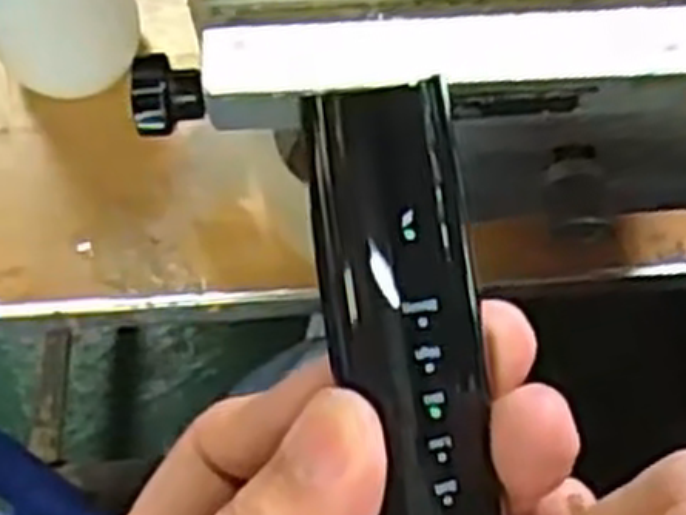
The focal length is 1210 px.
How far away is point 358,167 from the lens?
20.6cm

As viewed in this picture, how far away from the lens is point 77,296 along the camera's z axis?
1.726 ft

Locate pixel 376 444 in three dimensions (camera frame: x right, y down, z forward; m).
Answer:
(0.006, 0.031, 0.204)

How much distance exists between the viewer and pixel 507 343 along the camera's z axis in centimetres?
22.1

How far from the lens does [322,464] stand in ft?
0.666

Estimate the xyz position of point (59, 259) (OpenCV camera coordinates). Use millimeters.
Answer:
(-122, 1, 533)

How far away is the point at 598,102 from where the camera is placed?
307 millimetres

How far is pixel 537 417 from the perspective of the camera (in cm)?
21.1

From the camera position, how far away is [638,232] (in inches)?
20.51

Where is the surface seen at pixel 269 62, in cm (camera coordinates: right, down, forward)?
(-1.9, -4.9, 30.7)

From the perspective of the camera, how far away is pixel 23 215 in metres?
0.542

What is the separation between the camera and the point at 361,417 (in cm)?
20.4

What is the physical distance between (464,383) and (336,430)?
2.4 centimetres
